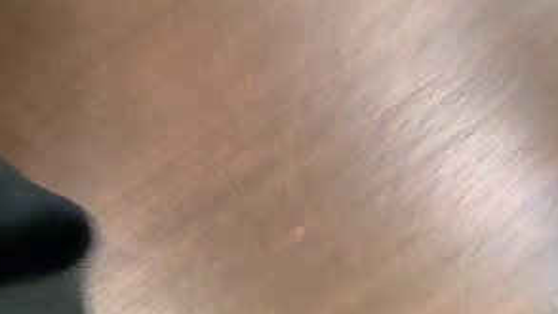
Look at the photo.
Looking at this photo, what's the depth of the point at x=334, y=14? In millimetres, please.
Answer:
98 millimetres
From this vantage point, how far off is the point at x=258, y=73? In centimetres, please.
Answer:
9.8 centimetres
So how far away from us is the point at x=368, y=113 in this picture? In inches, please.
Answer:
4.5 inches
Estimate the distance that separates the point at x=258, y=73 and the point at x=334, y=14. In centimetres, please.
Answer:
1.5 centimetres
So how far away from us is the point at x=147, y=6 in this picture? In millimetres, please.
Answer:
83 millimetres
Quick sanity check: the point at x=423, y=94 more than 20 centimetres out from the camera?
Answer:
No
